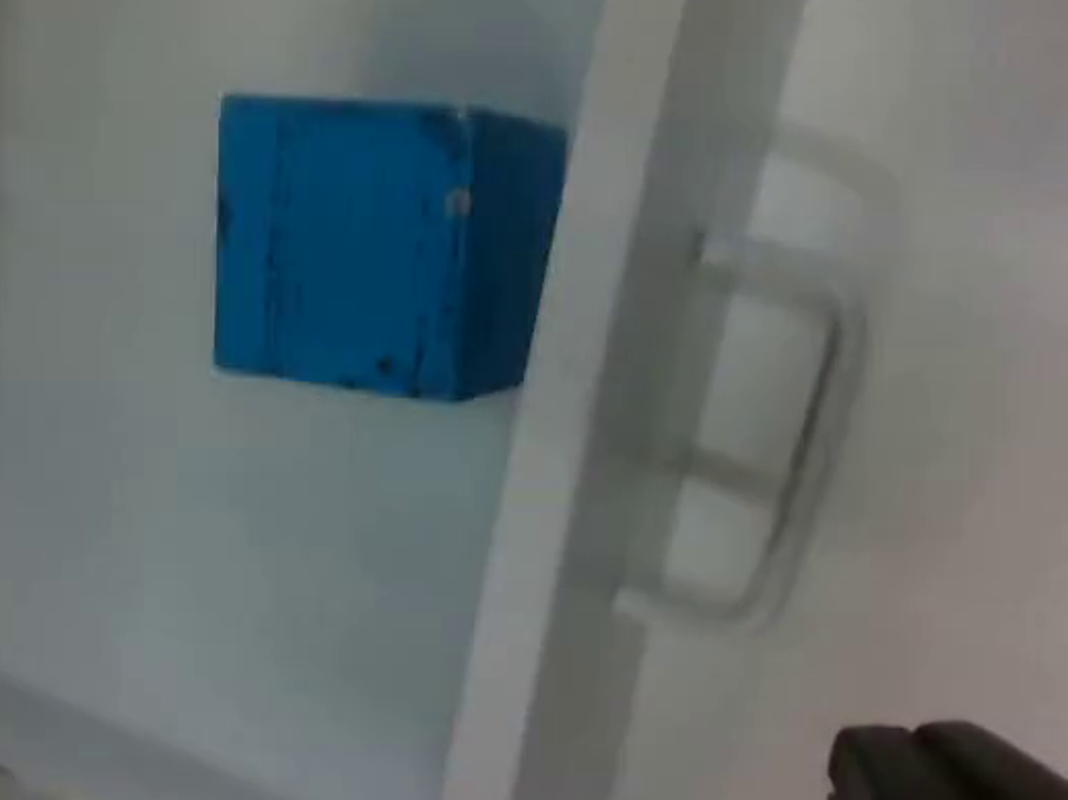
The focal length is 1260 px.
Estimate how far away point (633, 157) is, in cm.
18.9
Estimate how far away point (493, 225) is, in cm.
21.8
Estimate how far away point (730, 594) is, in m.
0.245
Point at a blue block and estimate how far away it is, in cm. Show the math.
Position in the image: (378, 240)
Opposite edges: (367, 390), (396, 101)
Span in the image = sqrt((396 - 367)^2 + (390 - 101)^2) = 290 px
True span: about 4.9 cm
Distance from the camera = focal length * true span / span in the image = 1260 * 4.9 / 290 = 21.3 cm
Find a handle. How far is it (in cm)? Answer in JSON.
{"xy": [823, 431], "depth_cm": 23.1}
